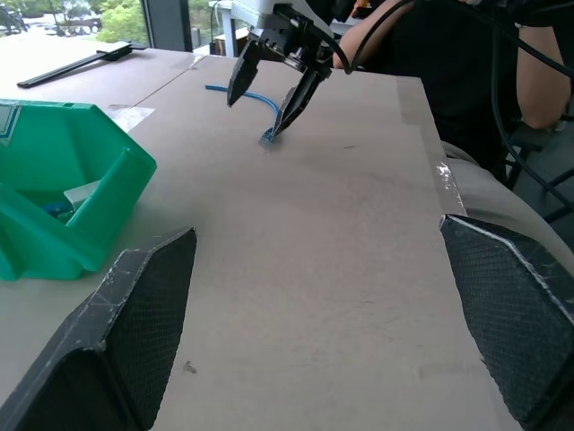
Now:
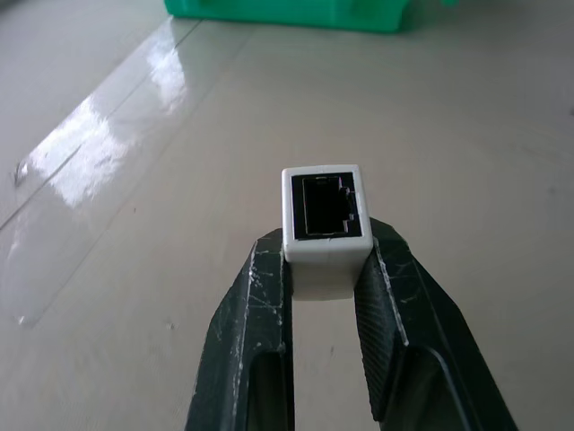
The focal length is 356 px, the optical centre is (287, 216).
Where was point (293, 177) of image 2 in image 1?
moved
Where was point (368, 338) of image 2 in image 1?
on the gripper
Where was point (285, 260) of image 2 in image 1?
on the gripper
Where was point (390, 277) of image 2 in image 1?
on the gripper
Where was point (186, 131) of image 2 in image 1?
out of view
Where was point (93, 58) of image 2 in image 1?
out of view
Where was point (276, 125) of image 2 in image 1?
out of view
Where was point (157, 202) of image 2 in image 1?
out of view
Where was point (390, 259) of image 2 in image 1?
on the gripper
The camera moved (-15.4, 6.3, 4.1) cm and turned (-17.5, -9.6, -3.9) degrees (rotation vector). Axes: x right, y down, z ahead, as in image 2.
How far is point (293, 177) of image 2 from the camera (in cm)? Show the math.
In image 1: it moved, so can't triangulate
Depth by eye ≈ 8.2 cm
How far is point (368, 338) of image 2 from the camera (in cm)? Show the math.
In image 1: it moves with the camera, so can't triangulate
Depth by eye ≈ 7.0 cm
